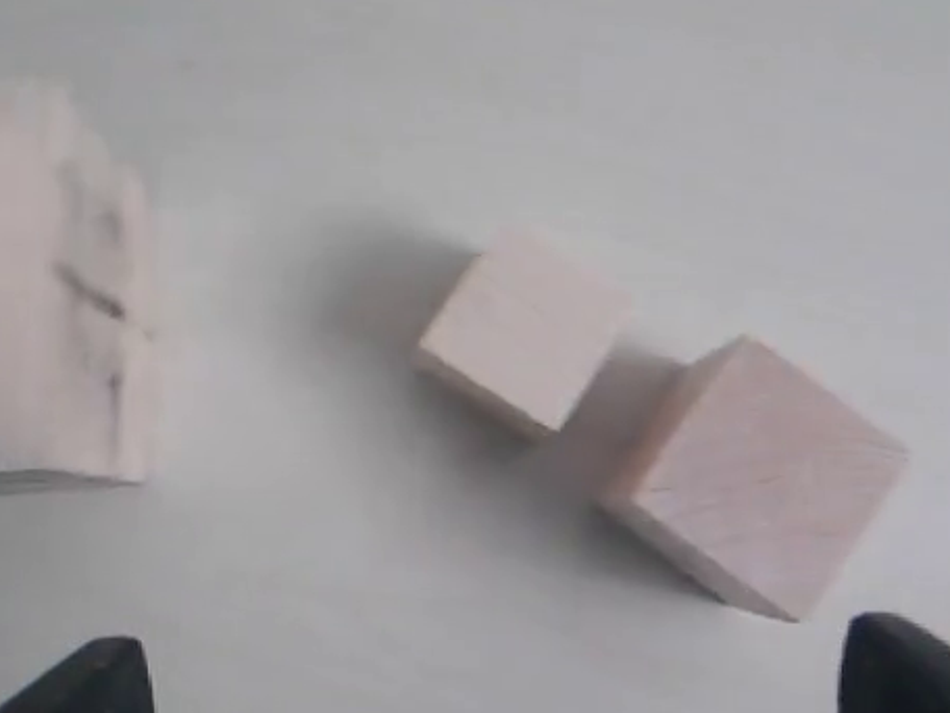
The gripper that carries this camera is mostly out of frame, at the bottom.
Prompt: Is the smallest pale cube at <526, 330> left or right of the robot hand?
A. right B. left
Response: A.

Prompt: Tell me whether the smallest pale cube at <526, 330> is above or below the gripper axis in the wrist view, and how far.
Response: 0.005 metres up.

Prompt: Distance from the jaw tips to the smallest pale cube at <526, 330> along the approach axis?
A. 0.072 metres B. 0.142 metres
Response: B.

